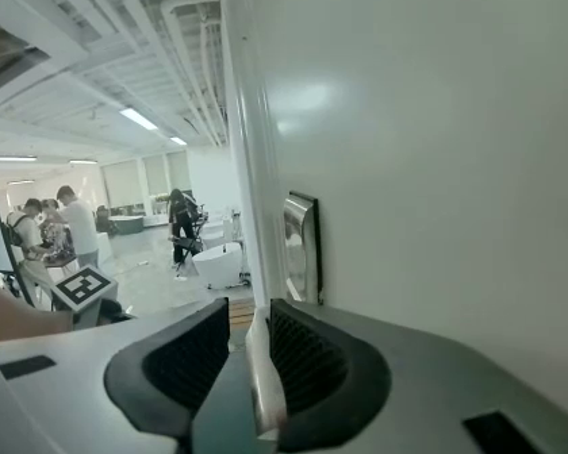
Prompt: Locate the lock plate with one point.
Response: (296, 246)

